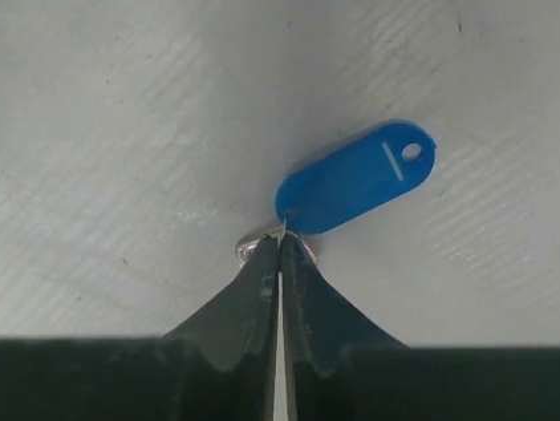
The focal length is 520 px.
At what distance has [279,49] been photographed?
13.3cm

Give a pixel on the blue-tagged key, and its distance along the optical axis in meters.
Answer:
[356,177], 0.149 meters

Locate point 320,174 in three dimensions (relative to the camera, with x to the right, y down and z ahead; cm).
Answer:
(1.2, -1.0, 14.9)

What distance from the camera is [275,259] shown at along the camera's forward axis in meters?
0.126

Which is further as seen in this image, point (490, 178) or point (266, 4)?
point (490, 178)

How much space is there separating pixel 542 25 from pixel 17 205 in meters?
0.157

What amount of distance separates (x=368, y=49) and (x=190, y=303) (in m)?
0.102

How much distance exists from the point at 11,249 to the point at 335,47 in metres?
0.119

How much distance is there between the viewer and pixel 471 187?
155 mm

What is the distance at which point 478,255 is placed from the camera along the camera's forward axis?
0.552 ft

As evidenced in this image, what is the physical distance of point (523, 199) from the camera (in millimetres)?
157

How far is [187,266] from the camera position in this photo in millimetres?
170

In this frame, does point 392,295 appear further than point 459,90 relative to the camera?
Yes

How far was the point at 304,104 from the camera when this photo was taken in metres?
0.141

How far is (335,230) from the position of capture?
0.163m

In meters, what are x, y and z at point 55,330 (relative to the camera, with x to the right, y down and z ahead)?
(-0.080, 0.042, 0.185)

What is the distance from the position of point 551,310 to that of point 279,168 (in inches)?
4.34
